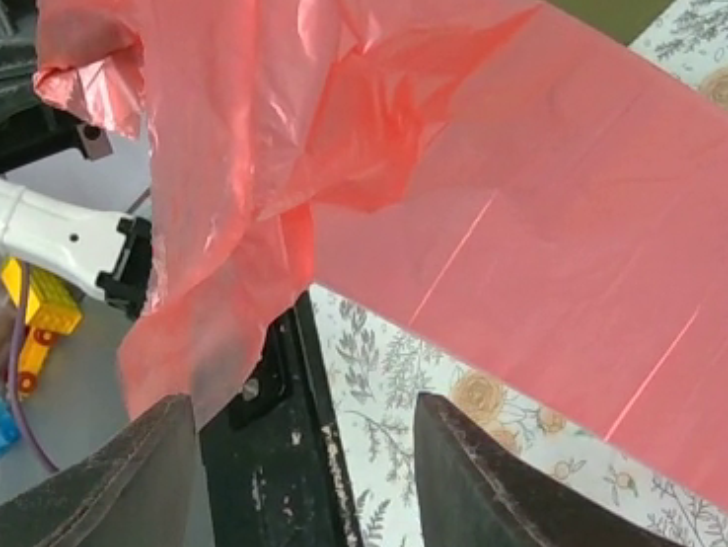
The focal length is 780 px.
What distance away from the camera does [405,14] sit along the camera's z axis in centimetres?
18.8

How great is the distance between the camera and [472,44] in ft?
0.670

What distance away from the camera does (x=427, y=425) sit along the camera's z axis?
13.7 centimetres

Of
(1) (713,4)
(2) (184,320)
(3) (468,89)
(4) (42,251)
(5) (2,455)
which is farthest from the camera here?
(5) (2,455)

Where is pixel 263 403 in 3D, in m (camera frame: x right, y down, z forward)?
(-0.085, 0.110, 0.643)

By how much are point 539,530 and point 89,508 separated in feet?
0.166

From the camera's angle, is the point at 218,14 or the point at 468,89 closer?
the point at 218,14

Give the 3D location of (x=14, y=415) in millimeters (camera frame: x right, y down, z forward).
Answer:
(-429, 174, 916)

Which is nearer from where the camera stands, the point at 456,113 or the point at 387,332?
the point at 456,113

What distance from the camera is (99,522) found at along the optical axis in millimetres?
83

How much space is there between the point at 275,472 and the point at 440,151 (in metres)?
0.431

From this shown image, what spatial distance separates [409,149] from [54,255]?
437 millimetres

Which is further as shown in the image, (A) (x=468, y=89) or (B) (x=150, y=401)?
(A) (x=468, y=89)

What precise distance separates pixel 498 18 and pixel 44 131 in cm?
15.1

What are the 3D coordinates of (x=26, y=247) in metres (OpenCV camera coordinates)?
(-0.257, -0.019, 0.574)

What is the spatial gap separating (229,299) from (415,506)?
0.367 meters

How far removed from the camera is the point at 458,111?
22.2 cm

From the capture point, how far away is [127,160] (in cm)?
92.8

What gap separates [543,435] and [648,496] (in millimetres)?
71

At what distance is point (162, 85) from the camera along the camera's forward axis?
0.149 metres

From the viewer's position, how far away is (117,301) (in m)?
0.592

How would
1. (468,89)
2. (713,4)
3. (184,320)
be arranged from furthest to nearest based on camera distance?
(713,4) > (468,89) > (184,320)

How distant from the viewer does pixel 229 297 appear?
17.0 centimetres
